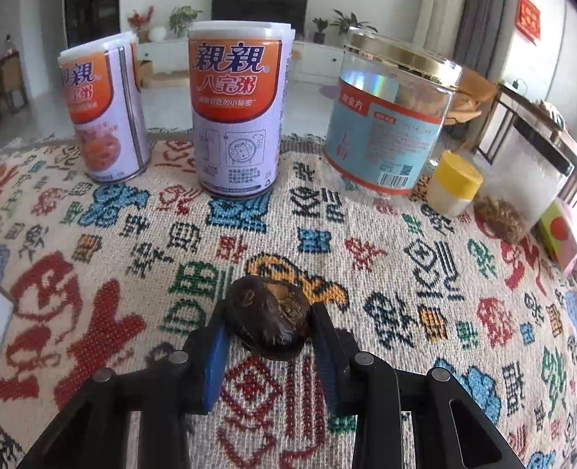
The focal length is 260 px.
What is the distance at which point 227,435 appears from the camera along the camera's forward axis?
0.088 m

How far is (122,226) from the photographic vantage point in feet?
0.511

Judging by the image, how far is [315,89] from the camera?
195.1cm

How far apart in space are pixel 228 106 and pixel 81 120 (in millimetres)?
119

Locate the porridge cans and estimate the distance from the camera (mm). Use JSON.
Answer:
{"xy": [237, 110], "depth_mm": 138}

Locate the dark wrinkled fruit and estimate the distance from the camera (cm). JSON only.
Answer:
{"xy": [269, 321], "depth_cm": 10.1}

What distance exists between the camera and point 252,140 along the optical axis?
0.156 meters

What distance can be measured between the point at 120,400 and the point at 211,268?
0.315ft

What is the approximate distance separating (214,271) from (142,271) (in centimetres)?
4.5

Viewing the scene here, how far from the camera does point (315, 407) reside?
0.338 ft

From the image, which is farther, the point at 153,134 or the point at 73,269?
the point at 153,134

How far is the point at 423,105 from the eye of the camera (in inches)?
5.72

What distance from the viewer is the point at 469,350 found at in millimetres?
129

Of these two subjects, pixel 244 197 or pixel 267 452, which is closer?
pixel 267 452

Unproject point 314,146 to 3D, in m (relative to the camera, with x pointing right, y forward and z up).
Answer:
(0.027, 0.256, 0.090)

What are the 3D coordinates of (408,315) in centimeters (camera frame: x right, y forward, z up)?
(7.5, 14.3, -4.9)

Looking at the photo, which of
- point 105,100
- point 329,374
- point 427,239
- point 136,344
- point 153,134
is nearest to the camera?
point 329,374

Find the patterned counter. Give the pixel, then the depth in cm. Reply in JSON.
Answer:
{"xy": [421, 283], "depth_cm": 16.0}

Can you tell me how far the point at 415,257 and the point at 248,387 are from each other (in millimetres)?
142

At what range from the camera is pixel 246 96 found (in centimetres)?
13.3
